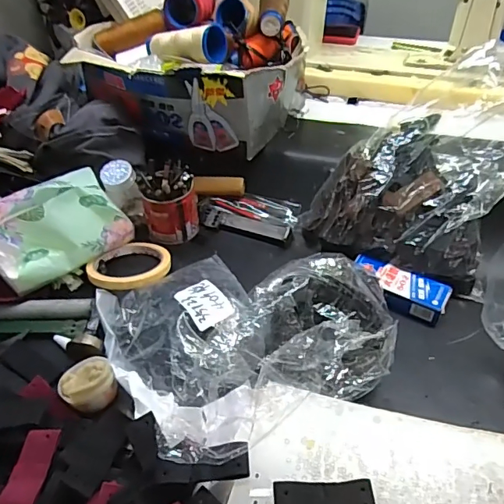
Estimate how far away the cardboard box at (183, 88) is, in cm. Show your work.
Edge pixels: (61, 60), (304, 69)
Physical span ≈ 32.5 cm
Span in pixels = √((304 − 61)² + (69 − 60)²) = 243 px
Focal length ≈ 470 px
Depth = focal length × physical span ÷ span in pixels = 470 × 32.5 ÷ 243 = 62.9 cm
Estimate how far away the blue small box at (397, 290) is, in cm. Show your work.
Edge pixels: (354, 260), (450, 297)
Physical span ≈ 11.1 cm
Span in pixels = √((450 − 354)² + (297 − 260)²) = 103 px
Depth = focal length × physical span ÷ span in pixels = 470 × 11.1 ÷ 103 = 50.7 cm
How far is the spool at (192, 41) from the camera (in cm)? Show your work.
Edge pixels: (146, 44), (228, 44)
Physical span ≈ 9.8 cm
Span in pixels = 228 − 146 = 82 px
Depth = focal length × physical span ÷ span in pixels = 470 × 9.8 ÷ 82 = 56.2 cm
